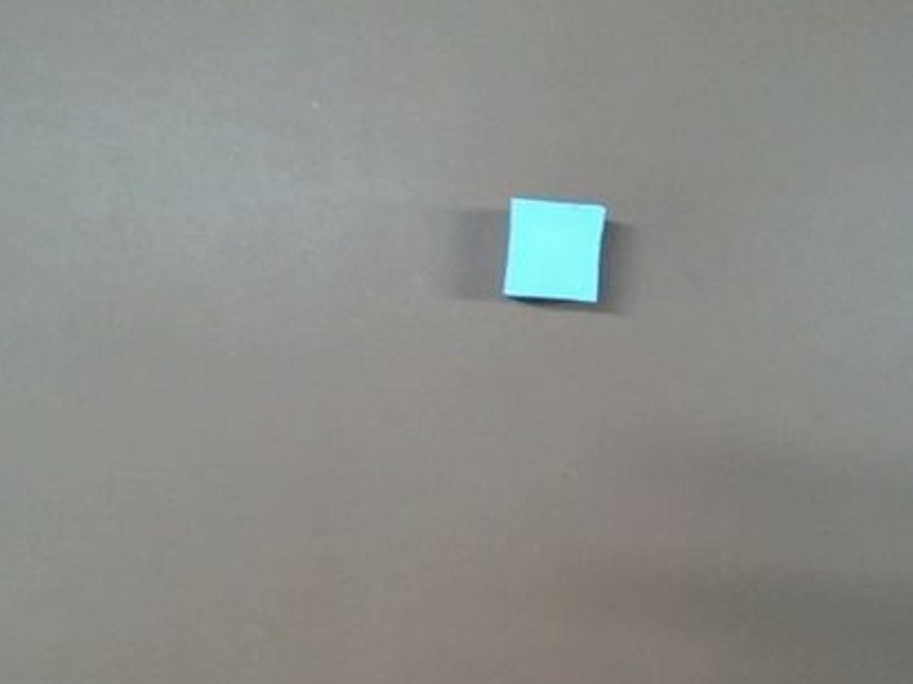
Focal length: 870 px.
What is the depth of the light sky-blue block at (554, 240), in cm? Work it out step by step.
Actual span: about 5.9 cm
Edges: (550, 300), (558, 204)
Span in the image = sqrt((558 - 550)^2 + (300 - 204)^2) = 96 px
Depth = focal length * actual span / span in the image = 870 * 5.9 / 96 = 53.5 cm
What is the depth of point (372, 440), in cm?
63.0
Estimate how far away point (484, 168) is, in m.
0.592
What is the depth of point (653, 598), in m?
0.644
